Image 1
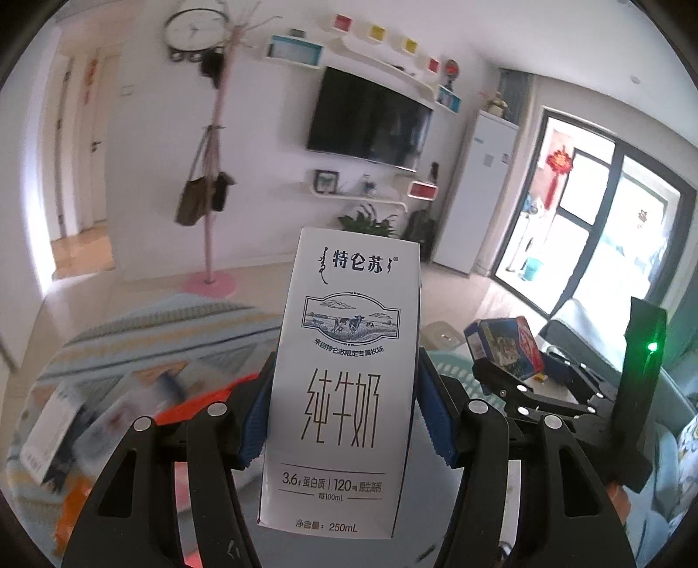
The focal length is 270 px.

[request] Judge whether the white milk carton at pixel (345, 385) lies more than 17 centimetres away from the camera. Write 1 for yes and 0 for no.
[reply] 0
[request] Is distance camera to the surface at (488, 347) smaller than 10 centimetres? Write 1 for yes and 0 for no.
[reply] 0
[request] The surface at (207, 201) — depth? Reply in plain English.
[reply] 125.5 centimetres.
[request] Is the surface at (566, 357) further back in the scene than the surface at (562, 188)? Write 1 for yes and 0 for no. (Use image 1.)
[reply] 0
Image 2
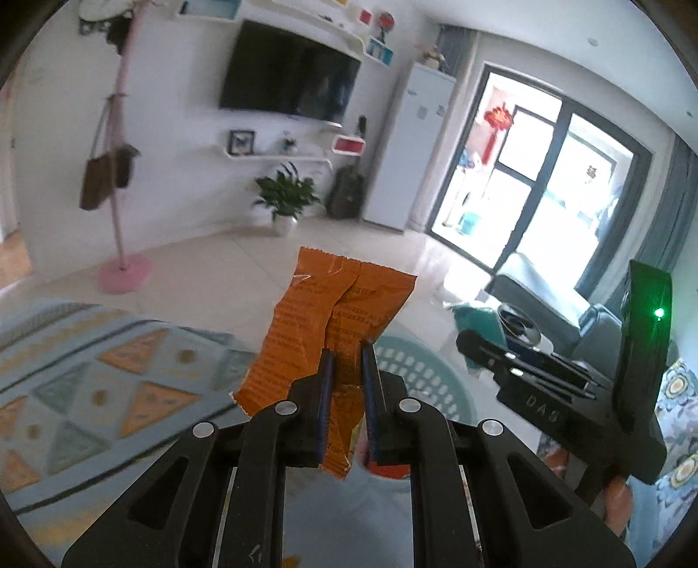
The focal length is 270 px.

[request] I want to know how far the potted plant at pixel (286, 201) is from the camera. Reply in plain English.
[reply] Roughly 175.4 centimetres from the viewpoint.
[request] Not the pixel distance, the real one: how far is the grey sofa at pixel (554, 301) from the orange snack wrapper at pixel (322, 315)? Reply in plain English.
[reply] Close to 188.7 centimetres.
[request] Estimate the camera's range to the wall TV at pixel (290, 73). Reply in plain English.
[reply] Close to 129.3 centimetres.
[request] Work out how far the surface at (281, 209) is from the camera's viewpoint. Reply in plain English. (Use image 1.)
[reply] The surface at (281, 209) sits about 178.8 centimetres away.
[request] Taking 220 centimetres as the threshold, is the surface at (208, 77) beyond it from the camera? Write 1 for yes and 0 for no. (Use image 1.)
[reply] 0
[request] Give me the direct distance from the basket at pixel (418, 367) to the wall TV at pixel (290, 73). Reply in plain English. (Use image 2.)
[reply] approx 183.1 centimetres
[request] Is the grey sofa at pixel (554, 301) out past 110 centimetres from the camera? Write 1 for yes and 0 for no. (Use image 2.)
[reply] 1
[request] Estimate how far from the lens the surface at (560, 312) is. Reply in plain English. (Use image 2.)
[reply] It's 128.6 centimetres away.
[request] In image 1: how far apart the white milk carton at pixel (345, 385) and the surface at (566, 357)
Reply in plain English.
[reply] They're about 148.7 centimetres apart.
